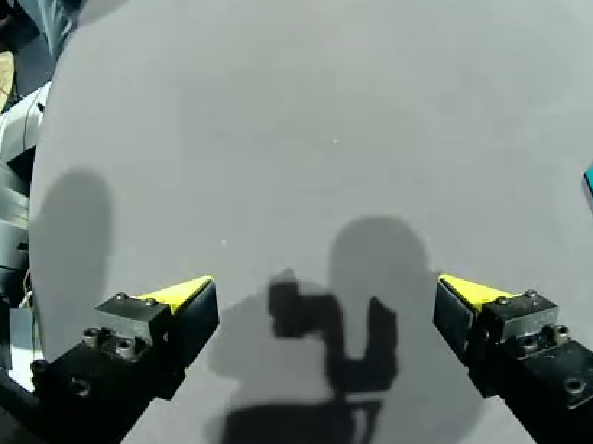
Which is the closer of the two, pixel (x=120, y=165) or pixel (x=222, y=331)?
pixel (x=222, y=331)
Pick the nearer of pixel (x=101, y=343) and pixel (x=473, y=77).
pixel (x=101, y=343)
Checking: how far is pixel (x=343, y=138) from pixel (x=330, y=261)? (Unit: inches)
approximately 4.0 inches
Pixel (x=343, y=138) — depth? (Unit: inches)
approximately 9.7 inches
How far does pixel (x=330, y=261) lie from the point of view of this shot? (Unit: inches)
approximately 9.0 inches
